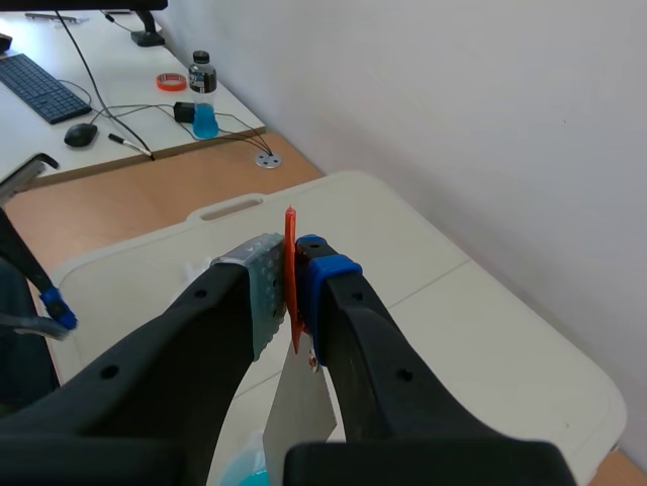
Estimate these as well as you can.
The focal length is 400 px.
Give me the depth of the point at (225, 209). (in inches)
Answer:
24.6 in
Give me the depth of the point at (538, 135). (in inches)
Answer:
23.8 in
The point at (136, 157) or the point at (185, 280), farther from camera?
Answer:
the point at (136, 157)
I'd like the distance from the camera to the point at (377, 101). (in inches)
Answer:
33.1 in
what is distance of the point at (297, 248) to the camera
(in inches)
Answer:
4.7 in
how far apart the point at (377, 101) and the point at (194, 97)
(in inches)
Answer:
20.6 in
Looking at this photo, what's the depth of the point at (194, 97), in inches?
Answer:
41.8 in
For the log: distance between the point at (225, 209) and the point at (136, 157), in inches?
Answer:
21.0 in
